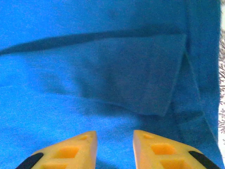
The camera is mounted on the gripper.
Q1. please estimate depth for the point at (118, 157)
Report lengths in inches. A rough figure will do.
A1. 5 in

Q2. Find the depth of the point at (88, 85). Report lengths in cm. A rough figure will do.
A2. 11 cm

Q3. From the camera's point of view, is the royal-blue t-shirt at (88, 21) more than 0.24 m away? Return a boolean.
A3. false

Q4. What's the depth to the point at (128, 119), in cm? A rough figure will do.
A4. 11 cm

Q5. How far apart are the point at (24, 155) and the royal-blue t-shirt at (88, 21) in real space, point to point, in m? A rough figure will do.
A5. 0.14 m

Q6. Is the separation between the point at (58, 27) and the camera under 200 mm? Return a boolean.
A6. true

